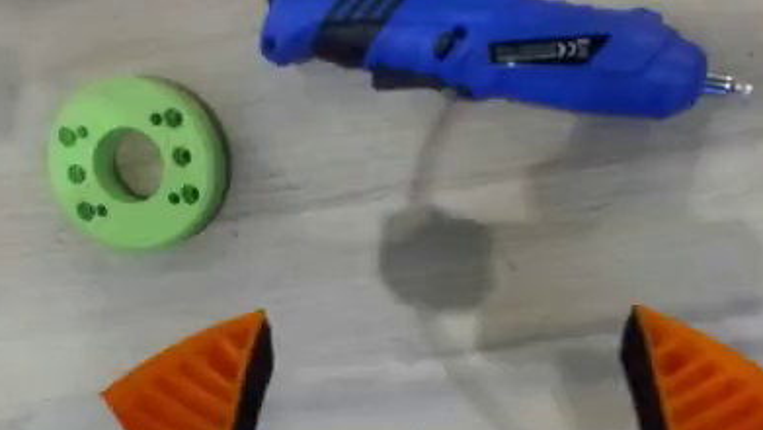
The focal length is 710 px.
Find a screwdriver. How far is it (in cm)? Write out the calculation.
Location: (475, 40)
Opposite edges: (269, 13), (707, 63)
Apparent size = sqrt((707 - 269)**2 + (63 - 13)**2) = 441 px
True size ~ 19.7 cm
Depth = focal length * true size / apparent size = 710 * 19.7 / 441 = 31.7 cm
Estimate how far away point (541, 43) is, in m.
0.309
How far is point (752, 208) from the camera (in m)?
0.357
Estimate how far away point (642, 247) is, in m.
0.366
